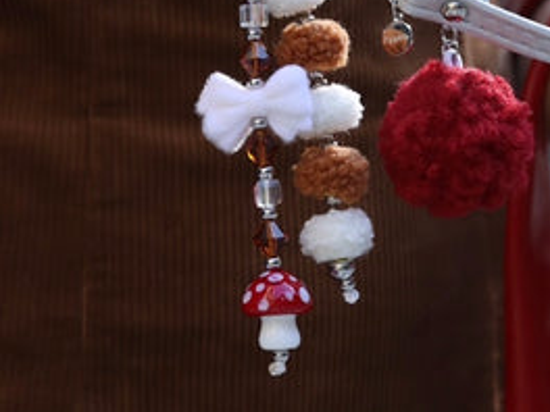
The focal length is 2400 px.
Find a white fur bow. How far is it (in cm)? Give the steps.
Location: (253, 105)
Edges: (201, 115), (309, 96)
Size in the image = √((309 - 201)² + (115 - 96)²) = 110 px
Real size ≈ 3.0 cm
Distance from the camera = focal length × real size / size in the image = 2400 × 3.0 / 110 = 65.5 cm
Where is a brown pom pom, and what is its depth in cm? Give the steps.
Location: (332, 173)
Edges: (294, 169), (367, 177)
Size in the image = √((367 - 294)² + (177 - 169)²) = 73 px
Real size ≈ 2.1 cm
Distance from the camera = focal length × real size / size in the image = 2400 × 2.1 / 73 = 69.0 cm
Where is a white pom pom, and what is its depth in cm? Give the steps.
Location: (336, 236)
Edges: (301, 242), (371, 227)
Size in the image = √((371 - 301)² + (242 - 227)²) = 72 px
Real size ≈ 2.0 cm
Distance from the camera = focal length × real size / size in the image = 2400 × 2.0 / 72 = 66.7 cm
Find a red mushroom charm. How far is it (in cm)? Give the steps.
Location: (278, 313)
Edges: (276, 271), (280, 373)
Size in the image = √((280 - 276)² + (373 - 271)²) = 102 px
Real size ≈ 2.9 cm
Distance from the camera = focal length × real size / size in the image = 2400 × 2.9 / 102 = 68.2 cm
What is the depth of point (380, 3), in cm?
75.8
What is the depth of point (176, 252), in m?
0.72
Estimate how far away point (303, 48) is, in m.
0.68
